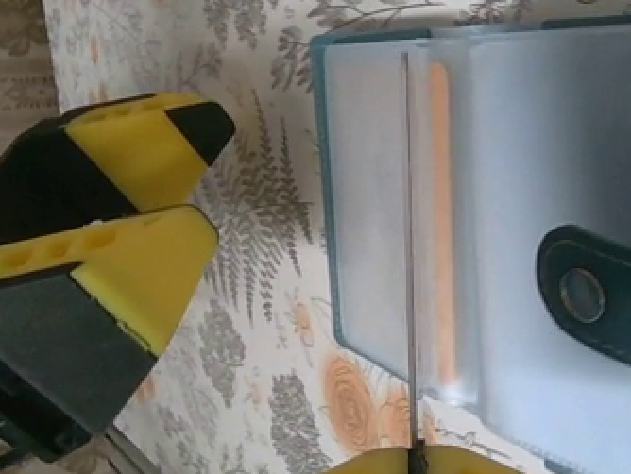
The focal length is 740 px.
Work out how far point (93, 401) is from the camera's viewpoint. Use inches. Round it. 9 inches.
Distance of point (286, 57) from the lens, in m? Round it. 0.27 meters.
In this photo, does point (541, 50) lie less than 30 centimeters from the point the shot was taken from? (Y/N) Y.
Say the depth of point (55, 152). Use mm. 300 millimeters.
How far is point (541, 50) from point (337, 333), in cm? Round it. 14 centimeters.
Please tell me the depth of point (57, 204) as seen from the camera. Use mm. 308 millimeters.
